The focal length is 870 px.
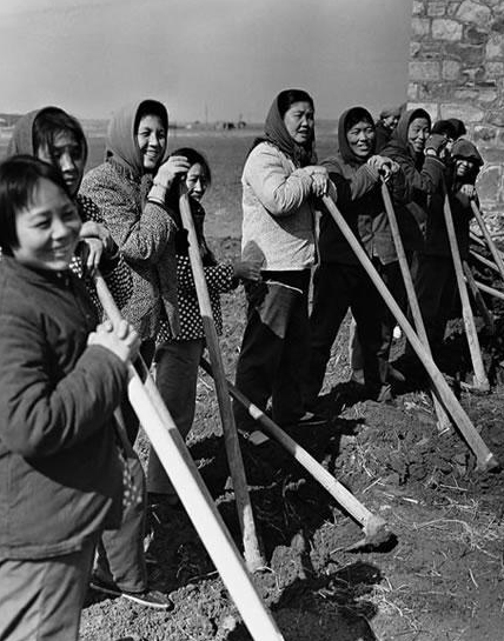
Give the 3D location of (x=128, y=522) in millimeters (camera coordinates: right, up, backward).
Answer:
(-446, -735, -3149)

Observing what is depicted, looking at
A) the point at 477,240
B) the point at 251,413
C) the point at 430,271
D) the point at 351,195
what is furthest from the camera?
the point at 477,240

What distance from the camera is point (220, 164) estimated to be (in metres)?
25.9

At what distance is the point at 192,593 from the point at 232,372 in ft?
8.30

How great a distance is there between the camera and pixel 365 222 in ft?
16.8

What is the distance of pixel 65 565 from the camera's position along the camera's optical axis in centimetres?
212

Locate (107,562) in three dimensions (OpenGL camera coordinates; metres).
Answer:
(-0.56, -0.94, -3.36)

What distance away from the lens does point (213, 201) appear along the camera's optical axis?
55.6 feet

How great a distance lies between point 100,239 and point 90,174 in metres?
0.74

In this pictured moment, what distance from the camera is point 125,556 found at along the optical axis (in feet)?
10.6

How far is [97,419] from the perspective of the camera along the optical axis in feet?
6.62

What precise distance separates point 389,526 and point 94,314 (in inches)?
84.7

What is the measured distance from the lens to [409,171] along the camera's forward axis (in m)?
5.53

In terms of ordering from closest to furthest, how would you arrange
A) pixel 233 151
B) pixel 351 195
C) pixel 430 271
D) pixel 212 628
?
pixel 212 628 → pixel 351 195 → pixel 430 271 → pixel 233 151

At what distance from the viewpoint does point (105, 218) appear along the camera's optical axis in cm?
340

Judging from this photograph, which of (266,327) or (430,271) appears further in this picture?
(430,271)

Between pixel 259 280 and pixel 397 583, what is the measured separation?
148cm

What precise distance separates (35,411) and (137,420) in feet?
5.40

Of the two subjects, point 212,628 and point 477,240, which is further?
point 477,240

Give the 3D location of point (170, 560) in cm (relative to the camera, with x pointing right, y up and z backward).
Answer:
(-34, -101, -364)

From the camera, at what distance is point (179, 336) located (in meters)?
3.78

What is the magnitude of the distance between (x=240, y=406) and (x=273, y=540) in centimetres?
88
